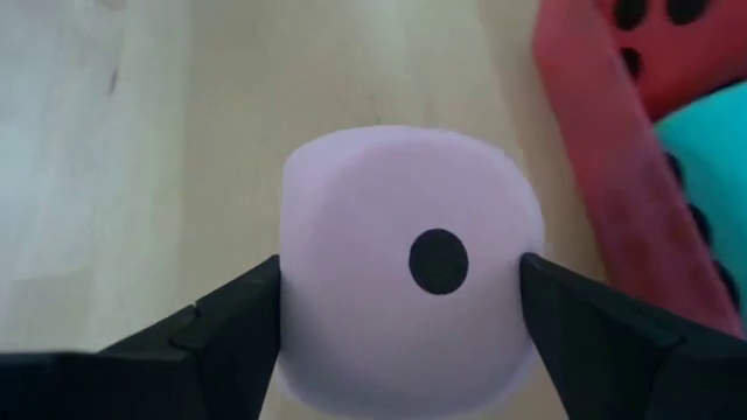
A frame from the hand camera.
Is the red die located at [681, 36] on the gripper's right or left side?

To line up with the red die located at [681, 36], the gripper must shift right.

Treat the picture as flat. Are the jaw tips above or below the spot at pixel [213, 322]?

The jaw tips appear above the spot at pixel [213, 322] in the picture.

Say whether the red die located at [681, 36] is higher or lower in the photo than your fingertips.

The red die located at [681, 36] is higher in the photo.

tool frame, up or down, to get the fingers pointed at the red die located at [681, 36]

In the gripper frame, the vertical direction toward the red die located at [681, 36] is up.

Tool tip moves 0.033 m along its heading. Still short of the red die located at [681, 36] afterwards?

Yes.

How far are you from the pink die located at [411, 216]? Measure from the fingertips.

The pink die located at [411, 216] sits 2.0 cm from the gripper's fingertips.

